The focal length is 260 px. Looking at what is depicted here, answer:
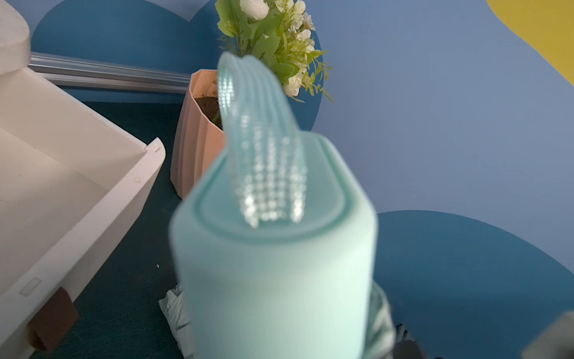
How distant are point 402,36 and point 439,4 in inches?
2.71

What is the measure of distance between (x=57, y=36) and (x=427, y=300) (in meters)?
0.825

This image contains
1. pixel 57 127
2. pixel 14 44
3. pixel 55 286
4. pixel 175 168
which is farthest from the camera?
pixel 175 168

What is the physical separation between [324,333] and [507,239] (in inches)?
20.67

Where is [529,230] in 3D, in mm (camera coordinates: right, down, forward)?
(410, 81, 433)

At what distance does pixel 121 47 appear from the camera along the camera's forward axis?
49.2 cm

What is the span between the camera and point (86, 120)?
210 millimetres

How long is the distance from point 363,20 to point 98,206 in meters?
0.560

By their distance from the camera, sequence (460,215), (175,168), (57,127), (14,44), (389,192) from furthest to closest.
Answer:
1. (389,192)
2. (460,215)
3. (175,168)
4. (57,127)
5. (14,44)

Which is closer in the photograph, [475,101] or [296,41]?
[296,41]

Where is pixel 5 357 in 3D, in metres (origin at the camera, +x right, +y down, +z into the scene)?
(-0.138, 0.081, 0.127)

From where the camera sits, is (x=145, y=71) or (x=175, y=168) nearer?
(x=175, y=168)

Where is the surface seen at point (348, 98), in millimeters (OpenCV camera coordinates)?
(138, -169, 577)

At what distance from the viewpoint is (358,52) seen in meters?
0.549

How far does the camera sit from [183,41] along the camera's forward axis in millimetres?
573

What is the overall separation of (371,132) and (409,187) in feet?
0.439

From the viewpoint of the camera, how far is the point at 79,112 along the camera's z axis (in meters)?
0.208

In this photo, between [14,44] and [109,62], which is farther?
[109,62]

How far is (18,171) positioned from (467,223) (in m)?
0.628

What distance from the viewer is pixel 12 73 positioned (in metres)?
0.192

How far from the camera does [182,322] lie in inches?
12.65

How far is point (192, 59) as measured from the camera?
62.1 cm

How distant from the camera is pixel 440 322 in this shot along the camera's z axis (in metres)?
0.555
